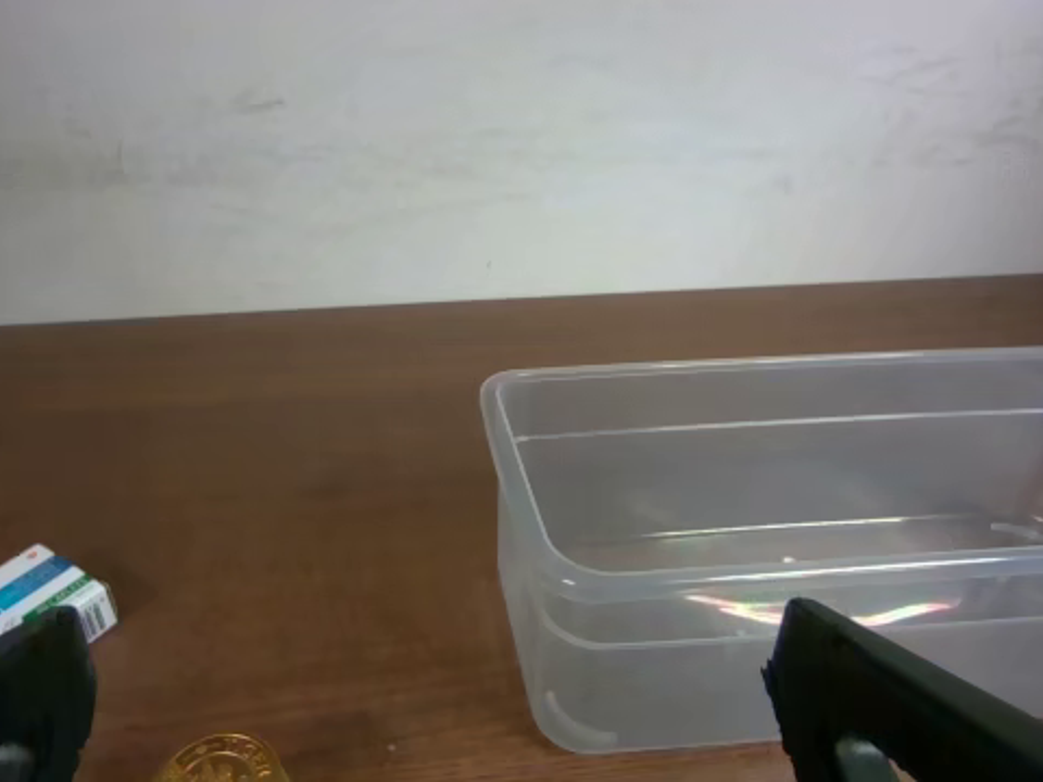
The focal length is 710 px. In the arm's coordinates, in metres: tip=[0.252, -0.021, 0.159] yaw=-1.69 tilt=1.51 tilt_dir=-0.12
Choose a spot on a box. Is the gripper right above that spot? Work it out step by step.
Box: at (38, 583)
Where the gripper would land: below the image
Gap right in the image ≈ -0.173 m
Gap up in the image ≈ 0.156 m
Image right, in the arm's axes = (cos(yaw), sin(yaw)) = (cos(-1.69), sin(-1.69)) = (-0.119, -0.993)
Image up, in the arm's axes = (-sin(yaw), cos(yaw)) = (0.993, -0.119)
Move = gap right · image right + gap up · image up = -0.173 · (-0.119, -0.993) + 0.156 · (0.993, -0.119) = (0.175, 0.153) m
Target = tip + move = (0.252, -0.021) + (0.175, 0.153) = (0.427, 0.132) m
Length of the move = √(0.175² + 0.153²) = 0.232 m
Lined up (within 0.02 m)? 0.232 ≥ 0.02, so no
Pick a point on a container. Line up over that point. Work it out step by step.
Container: at (724, 487)
Where the gripper would land: below the image
Gap right in the image ≈ 0.142 m
Gap up in the image ≈ 0.214 m
Image right, in the arm's axes = (cos(yaw), sin(yaw)) = (cos(-1.69), sin(-1.69)) = (-0.119, -0.993)
Image up, in the arm's axes = (-sin(yaw), cos(yaw)) = (0.993, -0.119)
Move = gap right · image right + gap up · image up = 0.142 · (-0.119, -0.993) + 0.214 · (0.993, -0.119) = (0.196, -0.166) m
Target = tip + move = (0.252, -0.021) + (0.196, -0.166) = (0.448, -0.187) m
Length of the move = √(0.196² + (-0.166)²) = 0.257 m
Already lined up (within 0.02 m)? 0.257 ≥ 0.02, so no
